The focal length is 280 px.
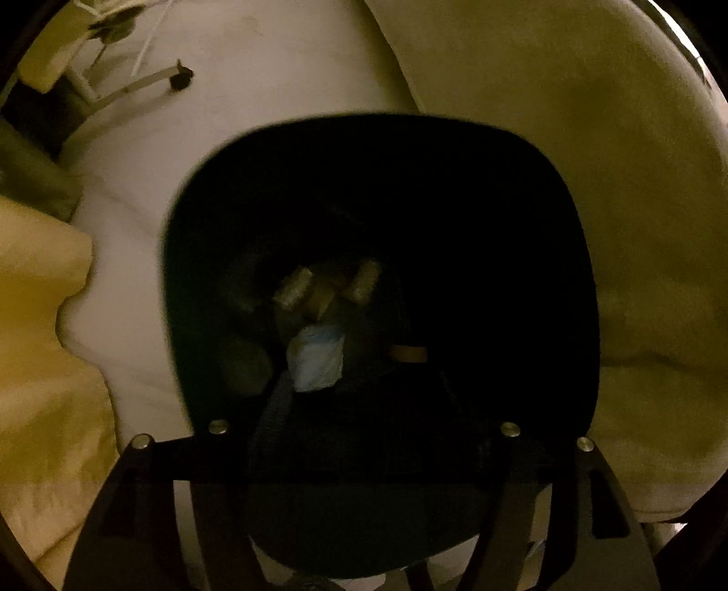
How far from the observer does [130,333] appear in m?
0.31

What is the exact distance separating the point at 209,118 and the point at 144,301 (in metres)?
0.31

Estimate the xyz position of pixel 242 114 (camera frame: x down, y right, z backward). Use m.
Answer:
(-0.308, -0.197, -0.355)

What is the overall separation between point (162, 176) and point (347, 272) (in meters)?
0.34

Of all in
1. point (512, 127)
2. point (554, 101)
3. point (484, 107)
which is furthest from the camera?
point (484, 107)

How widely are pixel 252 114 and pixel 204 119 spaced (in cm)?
8.5

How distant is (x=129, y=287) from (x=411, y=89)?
51.9 cm

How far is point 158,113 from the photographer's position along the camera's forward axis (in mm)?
317

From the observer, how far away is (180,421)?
31.1cm

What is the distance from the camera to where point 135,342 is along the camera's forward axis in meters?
0.31

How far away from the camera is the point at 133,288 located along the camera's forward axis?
1.026 ft

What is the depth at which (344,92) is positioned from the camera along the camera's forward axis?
39.2 centimetres

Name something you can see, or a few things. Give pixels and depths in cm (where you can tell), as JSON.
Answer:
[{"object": "cream mattress", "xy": [614, 181]}, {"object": "yellow cloth", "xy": [41, 318]}, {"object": "black bin", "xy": [524, 191], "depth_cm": 15.9}, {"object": "pale floor", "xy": [255, 67]}, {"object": "crumpled white-and-blue wad", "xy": [319, 358]}]

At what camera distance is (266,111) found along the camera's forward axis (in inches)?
14.35

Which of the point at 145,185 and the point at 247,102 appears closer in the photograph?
the point at 145,185

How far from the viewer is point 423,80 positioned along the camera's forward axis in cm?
29.4

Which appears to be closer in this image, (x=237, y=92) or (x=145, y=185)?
(x=145, y=185)

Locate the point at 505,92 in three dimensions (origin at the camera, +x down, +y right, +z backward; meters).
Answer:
(-0.200, 0.139, -0.185)
